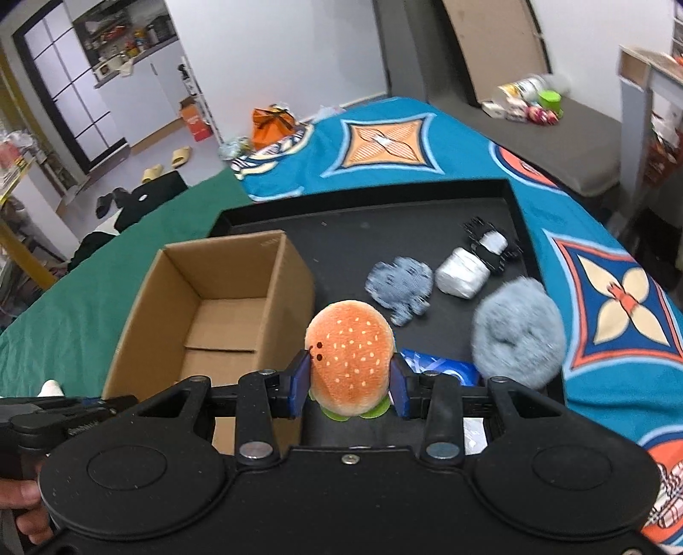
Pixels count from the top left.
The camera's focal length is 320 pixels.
distance the plush burger at (349, 357) to the spot at (278, 301) (centimeters): 14
nearer item, the spot at (278, 301) vs the plush burger at (349, 357): plush burger at (349, 357)
estimated 3D distance, the spot at (503, 185) to the spot at (276, 127) (centimeters): 113
